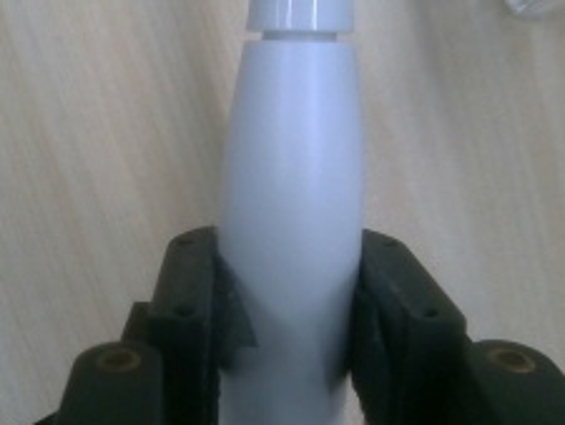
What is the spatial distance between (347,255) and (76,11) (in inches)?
3.52

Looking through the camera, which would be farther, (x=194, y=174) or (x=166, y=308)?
(x=194, y=174)

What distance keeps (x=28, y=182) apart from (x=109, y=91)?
30 mm

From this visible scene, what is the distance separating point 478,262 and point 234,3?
9.2 centimetres

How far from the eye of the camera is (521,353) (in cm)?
7.5

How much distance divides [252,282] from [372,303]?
0.019 m

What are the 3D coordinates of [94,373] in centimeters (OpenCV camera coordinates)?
(-2.3, 2.0, 6.5)

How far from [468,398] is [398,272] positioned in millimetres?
23

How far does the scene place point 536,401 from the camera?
0.213 feet

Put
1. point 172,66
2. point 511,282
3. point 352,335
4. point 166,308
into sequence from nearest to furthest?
point 166,308 < point 352,335 < point 172,66 < point 511,282

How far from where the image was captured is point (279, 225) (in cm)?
8.5

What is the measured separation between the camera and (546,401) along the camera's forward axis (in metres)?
0.065

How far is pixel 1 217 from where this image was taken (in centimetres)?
12.8

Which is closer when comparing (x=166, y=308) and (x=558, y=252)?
(x=166, y=308)

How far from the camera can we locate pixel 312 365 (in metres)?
0.090

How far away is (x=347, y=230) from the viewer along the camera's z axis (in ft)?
0.290

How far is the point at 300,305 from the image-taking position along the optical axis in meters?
0.087

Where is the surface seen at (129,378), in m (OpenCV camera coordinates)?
(-0.019, 0.020, 0.064)

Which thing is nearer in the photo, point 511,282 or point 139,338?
point 139,338

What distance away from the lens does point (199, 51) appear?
0.438 feet

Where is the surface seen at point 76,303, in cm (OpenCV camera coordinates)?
(-5.2, 2.3, 13.3)

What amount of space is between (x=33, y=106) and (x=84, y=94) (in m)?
0.012

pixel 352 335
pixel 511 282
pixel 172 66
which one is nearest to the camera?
pixel 352 335
